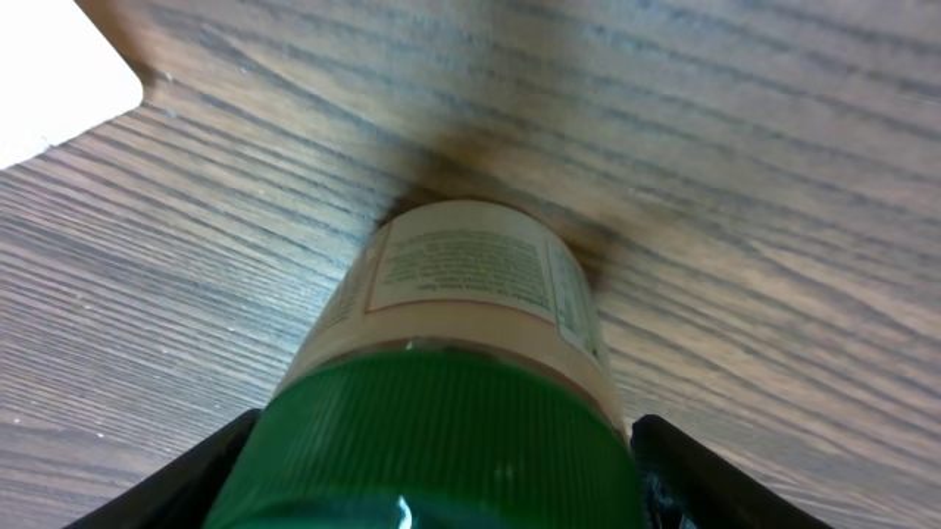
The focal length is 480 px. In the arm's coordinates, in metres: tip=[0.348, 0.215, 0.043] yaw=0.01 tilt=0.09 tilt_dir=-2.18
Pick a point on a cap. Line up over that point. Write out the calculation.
Cap: pixel (427, 426)
Where the gripper would land: (476, 300)
Gap right in the image ≈ -0.003 m
Gap up in the image ≈ 0.030 m (measured in the arm's xy plane; from this camera angle, the point appears below the landing spot)
Image right, in the arm's axes = (cos(yaw), sin(yaw)) = (cos(0.01), sin(0.01)) = (1.000, 0.010)
Image up, in the arm's axes = (-sin(yaw), cos(yaw)) = (-0.010, 1.000)
Move = gap right * image right + gap up * image up = -0.003 * (1.000, 0.010) + 0.030 * (-0.010, 1.000) = (-0.003, 0.030) m
Target = tip + move = (0.348, 0.215) + (-0.003, 0.030) = (0.345, 0.245) m
Distance to move = sqrt((-0.003)^2 + 0.030^2) = 0.030 m
Lined up to begin with (within 0.02 m)? 0.030 >= 0.02, so no
